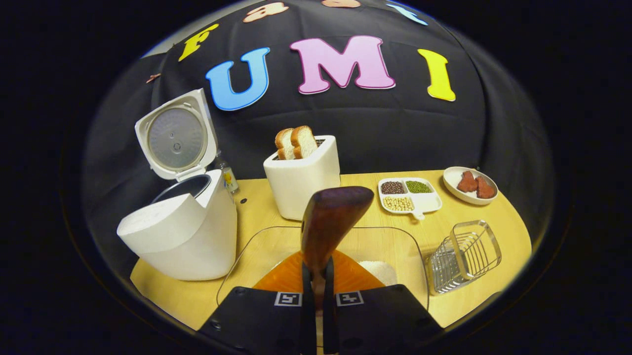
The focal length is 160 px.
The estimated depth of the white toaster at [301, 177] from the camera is 0.282 m.
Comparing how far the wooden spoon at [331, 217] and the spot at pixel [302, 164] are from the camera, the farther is the spot at pixel [302, 164].
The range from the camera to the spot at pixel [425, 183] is 0.385 m.
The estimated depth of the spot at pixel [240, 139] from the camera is 0.603 m.
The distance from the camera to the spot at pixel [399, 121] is 0.481 m.
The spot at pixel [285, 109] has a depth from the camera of 0.526 m.
